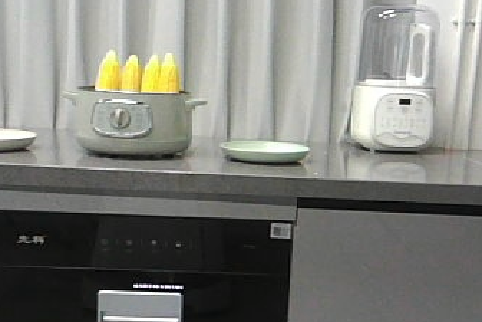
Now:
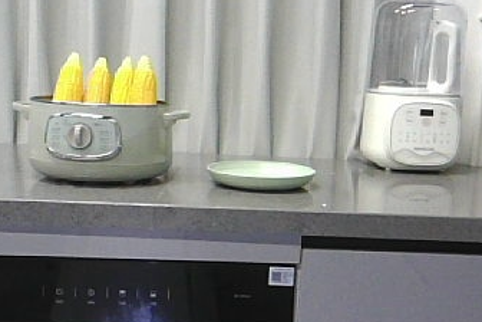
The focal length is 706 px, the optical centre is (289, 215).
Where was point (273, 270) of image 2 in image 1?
[274, 226]
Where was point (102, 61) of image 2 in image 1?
[133, 57]
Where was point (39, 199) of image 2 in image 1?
[89, 167]
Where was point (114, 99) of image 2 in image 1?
[144, 89]
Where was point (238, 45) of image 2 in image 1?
[246, 43]
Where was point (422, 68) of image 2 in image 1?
[402, 64]
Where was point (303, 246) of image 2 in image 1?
[298, 206]
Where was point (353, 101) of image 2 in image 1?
[344, 92]
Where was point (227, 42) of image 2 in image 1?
[236, 41]
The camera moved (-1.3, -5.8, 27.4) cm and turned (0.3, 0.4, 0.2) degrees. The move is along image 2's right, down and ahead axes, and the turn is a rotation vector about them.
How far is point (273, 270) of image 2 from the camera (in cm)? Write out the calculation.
Same point in image 1: (274, 226)
Lens distortion: small
With the camera's turn undone = (274, 226) rotated by (-0.3, -0.4, -0.2) degrees = (269, 230)
Parallax in y = 230 − 270 = -40 px
Pixels from centre = 230 − 215 = 15 px
Depth = (focal length × move down − pixels from centre × move ahead) ÷ parallax = (706 × (-5.8) − 15 × 27.4) ÷ (-40) = (-4094.8 − 411) ÷ (-40) = -4505.8 ÷ (-40) = 112.6 cm
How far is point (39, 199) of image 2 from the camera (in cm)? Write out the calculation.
Same point in image 1: (89, 167)
Lens distortion: small
With the camera's turn undone = (89, 167) rotated by (-0.3, -0.4, -0.2) degrees = (84, 171)
Parallax in x = 84 − 39 = 45 px
Pixels from centre = 84 − 289 = -205 px
Depth = (focal length × move right − pixels from centre × move ahead) ÷ parallax = (706 × (-1.3) − (-205) × 27.4) ÷ 45 = (-917.8 − (-5617)) ÷ 45 = 4699.2 ÷ 45 = 104.4 cm
